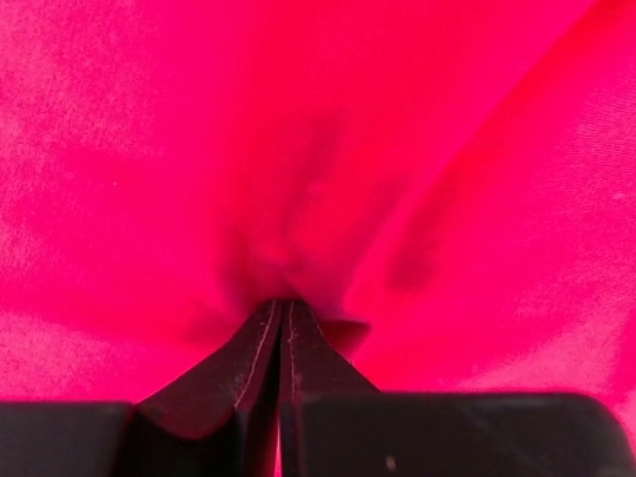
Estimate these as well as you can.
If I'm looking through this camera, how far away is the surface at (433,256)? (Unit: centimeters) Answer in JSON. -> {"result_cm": 14.6}
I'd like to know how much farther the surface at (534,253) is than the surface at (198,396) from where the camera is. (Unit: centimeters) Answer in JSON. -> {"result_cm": 7.0}
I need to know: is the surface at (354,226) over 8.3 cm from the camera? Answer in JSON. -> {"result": true}
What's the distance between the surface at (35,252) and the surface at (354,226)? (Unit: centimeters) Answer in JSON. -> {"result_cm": 8.2}
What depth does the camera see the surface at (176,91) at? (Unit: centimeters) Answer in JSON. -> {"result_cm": 12.2}
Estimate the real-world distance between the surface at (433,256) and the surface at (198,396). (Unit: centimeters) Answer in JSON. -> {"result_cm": 8.4}
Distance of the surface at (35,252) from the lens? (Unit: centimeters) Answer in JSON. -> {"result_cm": 13.6}
